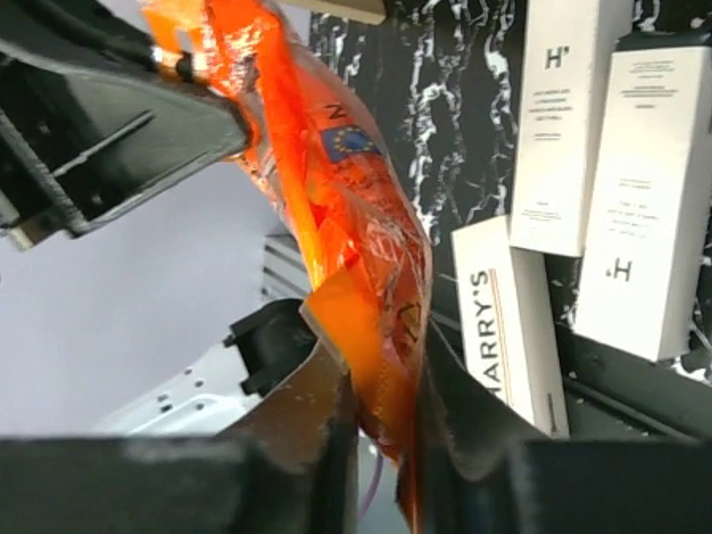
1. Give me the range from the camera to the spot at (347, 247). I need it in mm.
112 millimetres
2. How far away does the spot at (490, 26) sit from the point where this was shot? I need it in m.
0.466 metres
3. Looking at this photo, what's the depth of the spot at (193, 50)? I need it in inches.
7.7 inches
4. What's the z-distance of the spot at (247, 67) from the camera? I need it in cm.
17.3 centimetres
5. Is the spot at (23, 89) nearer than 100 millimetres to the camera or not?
no
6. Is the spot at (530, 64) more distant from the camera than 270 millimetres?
yes
